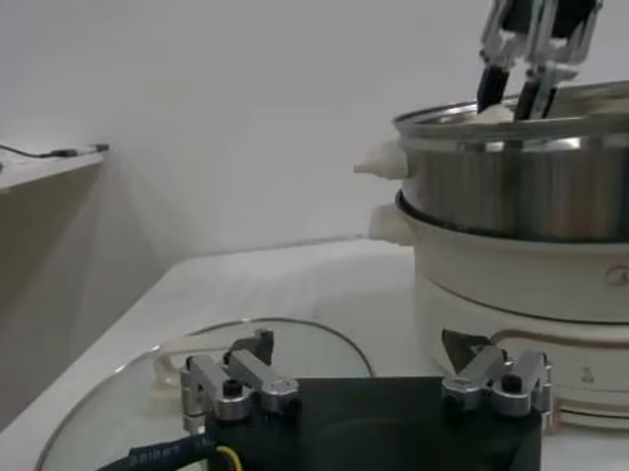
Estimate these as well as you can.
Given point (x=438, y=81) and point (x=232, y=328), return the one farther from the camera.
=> Point (x=438, y=81)
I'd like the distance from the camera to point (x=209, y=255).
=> 806 mm
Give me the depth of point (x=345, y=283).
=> 595 mm
